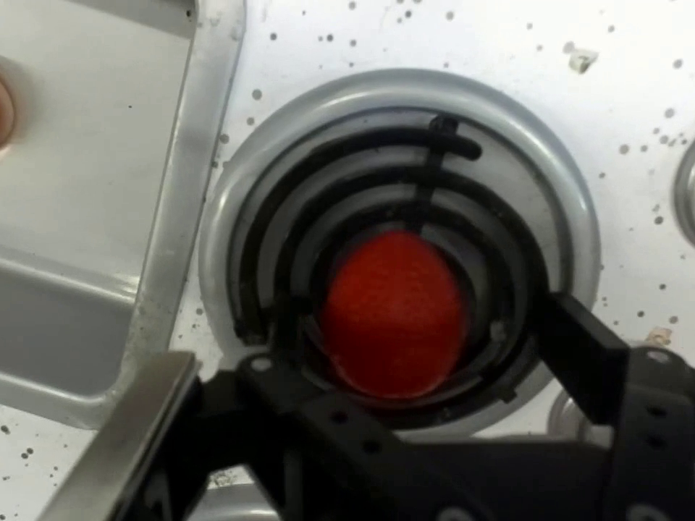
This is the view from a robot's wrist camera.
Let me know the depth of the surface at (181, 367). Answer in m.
Roughly 0.111 m from the viewpoint.

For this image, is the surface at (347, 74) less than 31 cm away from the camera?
Yes

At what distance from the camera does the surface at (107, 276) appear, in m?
Roughly 0.273 m from the viewpoint.

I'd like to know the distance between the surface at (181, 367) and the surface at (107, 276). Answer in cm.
Looks like 18.6 cm.

